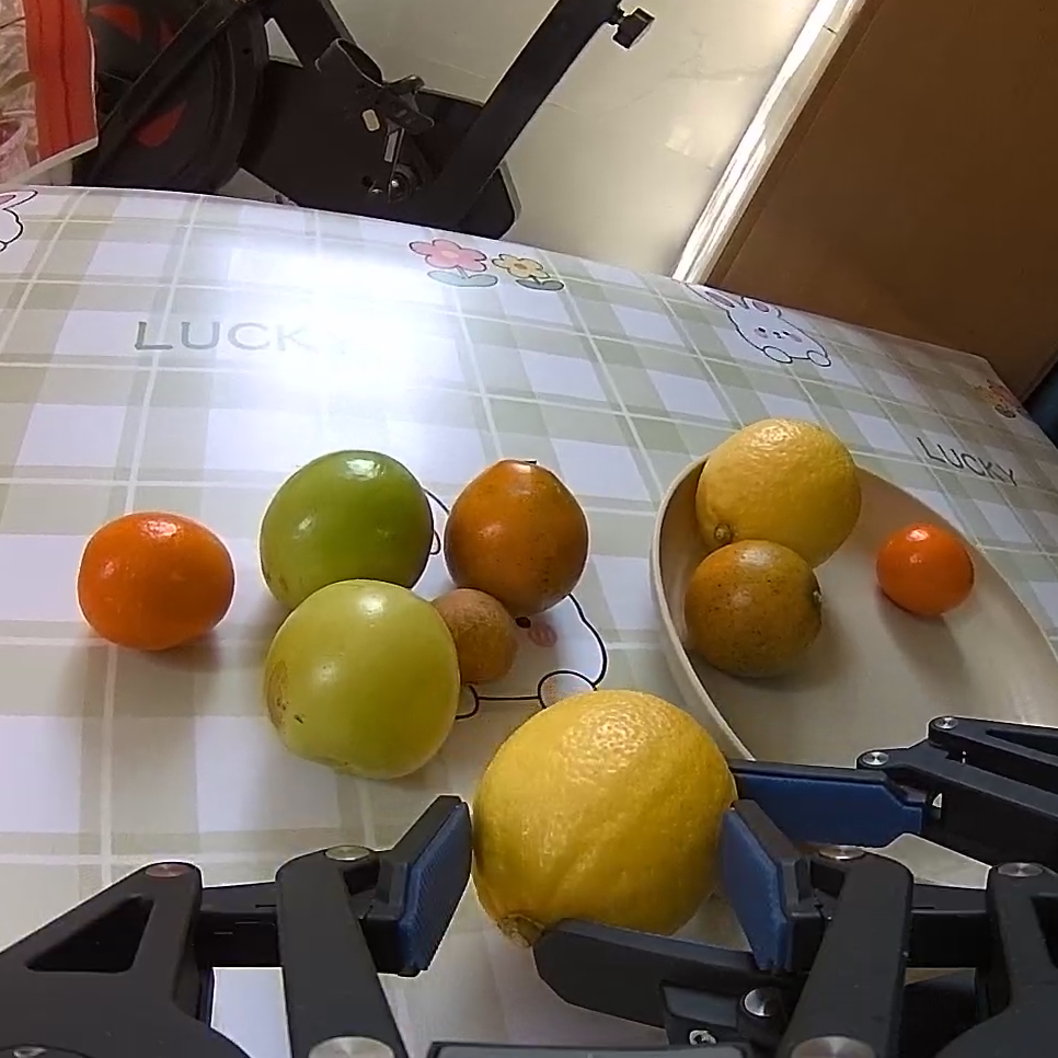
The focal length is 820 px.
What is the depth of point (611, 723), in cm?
15.5
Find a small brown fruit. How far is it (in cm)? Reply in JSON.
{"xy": [478, 635], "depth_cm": 21.0}
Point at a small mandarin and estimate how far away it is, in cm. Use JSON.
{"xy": [927, 570], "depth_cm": 30.5}
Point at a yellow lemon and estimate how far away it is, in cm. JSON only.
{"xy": [598, 816], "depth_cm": 14.3}
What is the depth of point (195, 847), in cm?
16.9
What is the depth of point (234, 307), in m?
0.296
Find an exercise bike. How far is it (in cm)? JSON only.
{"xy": [390, 104], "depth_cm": 69.8}
